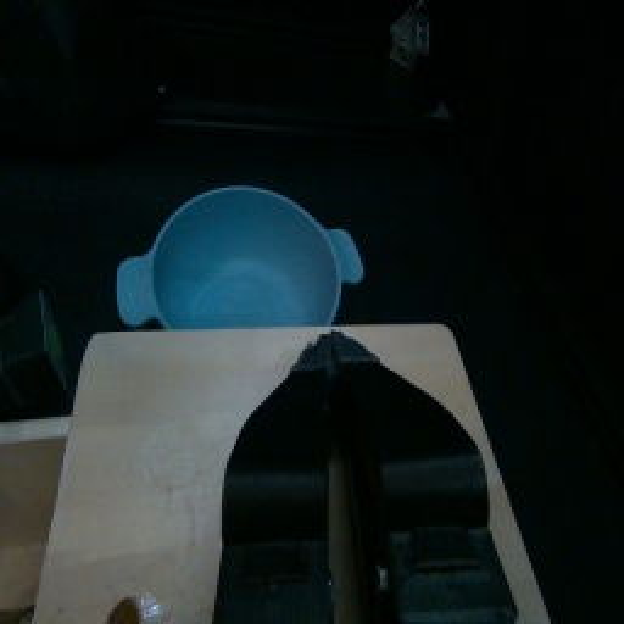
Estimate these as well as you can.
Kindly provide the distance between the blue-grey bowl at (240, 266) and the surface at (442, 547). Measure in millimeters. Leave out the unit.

229

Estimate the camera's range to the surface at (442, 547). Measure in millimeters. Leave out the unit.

69

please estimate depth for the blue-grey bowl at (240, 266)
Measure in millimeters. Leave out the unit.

278

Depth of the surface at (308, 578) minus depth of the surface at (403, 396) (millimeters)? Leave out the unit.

-28

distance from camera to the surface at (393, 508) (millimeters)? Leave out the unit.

70

